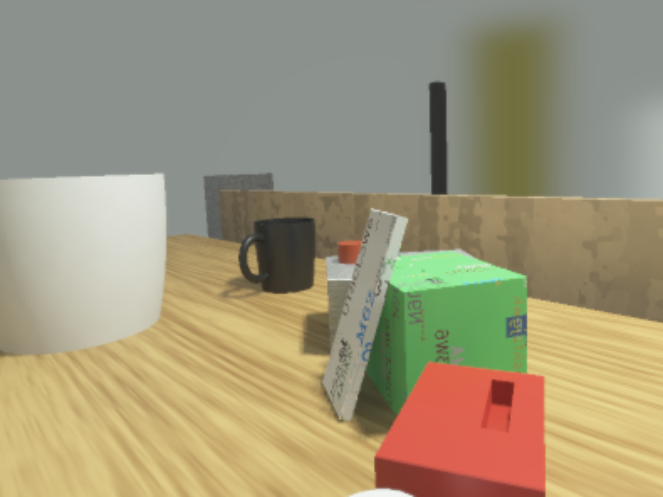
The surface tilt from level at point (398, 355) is 90 deg.
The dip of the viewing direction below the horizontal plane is 10 deg.
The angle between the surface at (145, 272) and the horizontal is 83 deg.
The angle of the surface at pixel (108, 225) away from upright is 3 deg.
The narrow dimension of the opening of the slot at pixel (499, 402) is 1.1 cm.
